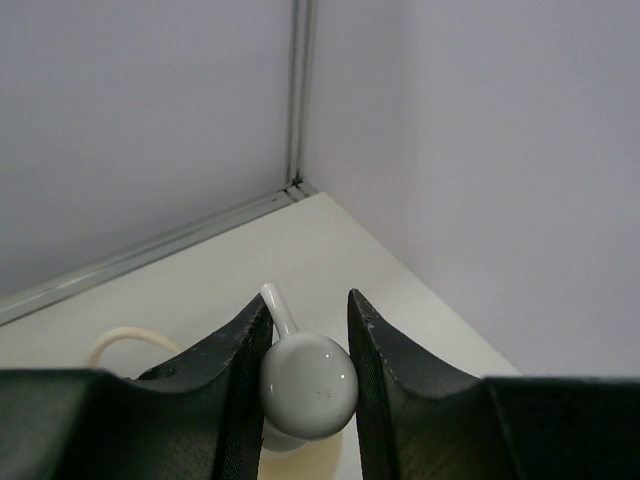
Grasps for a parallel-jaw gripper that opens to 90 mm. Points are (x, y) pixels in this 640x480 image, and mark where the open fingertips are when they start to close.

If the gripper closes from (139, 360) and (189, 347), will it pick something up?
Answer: No

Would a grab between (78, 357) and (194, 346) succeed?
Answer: Yes

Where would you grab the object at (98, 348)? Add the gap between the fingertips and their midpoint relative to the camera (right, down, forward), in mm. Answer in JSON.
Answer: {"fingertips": [[85, 356], [187, 349]], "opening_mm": 76, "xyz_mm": [-143, 86, 305]}

